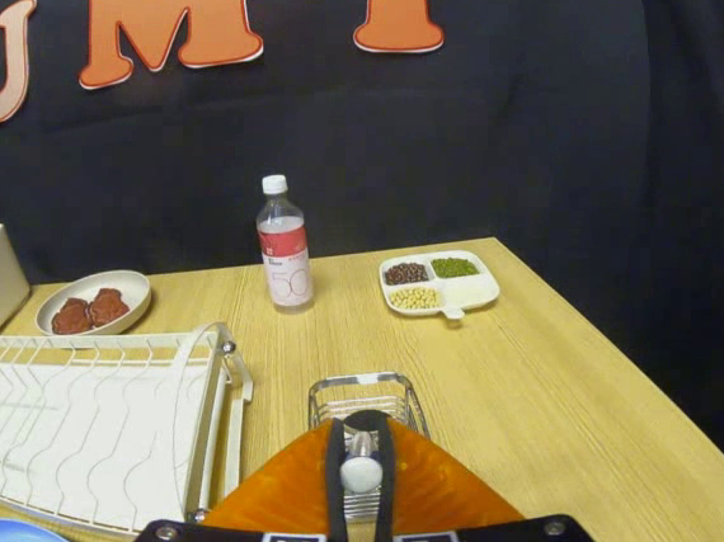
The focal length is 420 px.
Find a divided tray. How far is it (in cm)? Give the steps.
Pixel: (440, 284)
Endpoints: (382, 293), (496, 279)
Size in the image = √((496 - 382)² + (293 - 279)²) = 115 px
True size ≈ 14.5 cm
Distance = focal length × true size / size in the image = 420 × 14.5 / 115 = 53.0 cm
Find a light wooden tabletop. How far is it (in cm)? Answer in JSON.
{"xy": [549, 415], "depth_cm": 29.8}
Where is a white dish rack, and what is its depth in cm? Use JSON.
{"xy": [73, 420], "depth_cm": 31.5}
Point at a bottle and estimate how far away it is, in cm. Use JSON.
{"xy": [283, 245], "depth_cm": 46.2}
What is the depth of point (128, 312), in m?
0.472
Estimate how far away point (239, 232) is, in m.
0.713
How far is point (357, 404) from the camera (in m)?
0.346
